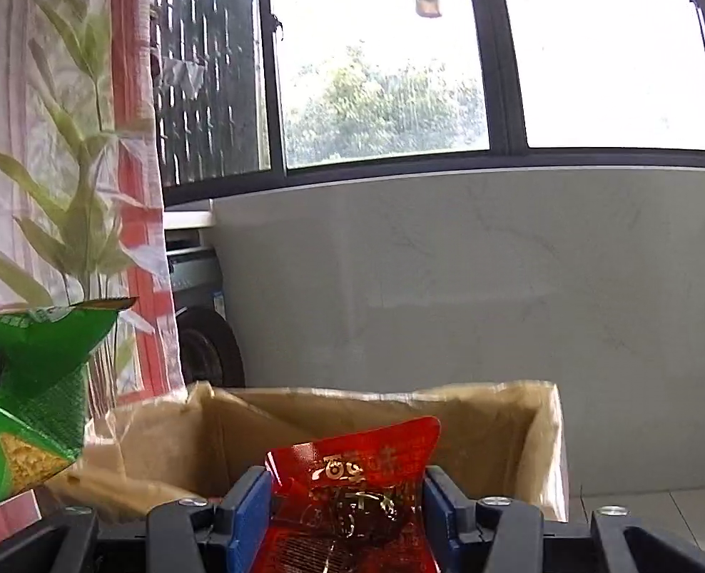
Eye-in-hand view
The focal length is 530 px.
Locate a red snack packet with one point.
(353, 513)
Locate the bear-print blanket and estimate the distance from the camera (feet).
No bear-print blanket visible
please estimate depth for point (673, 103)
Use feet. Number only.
4.6
